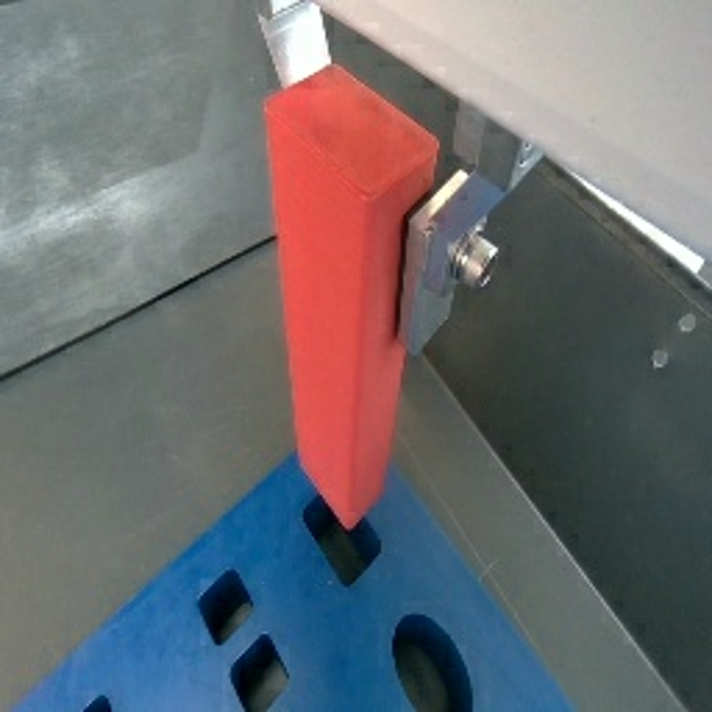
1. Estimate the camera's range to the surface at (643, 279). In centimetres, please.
23.3
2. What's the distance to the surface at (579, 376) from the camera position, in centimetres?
27.1
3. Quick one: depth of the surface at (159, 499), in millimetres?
308
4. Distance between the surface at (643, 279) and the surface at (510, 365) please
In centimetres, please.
9.5
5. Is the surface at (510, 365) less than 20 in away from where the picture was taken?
yep
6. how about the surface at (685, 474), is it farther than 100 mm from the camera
yep
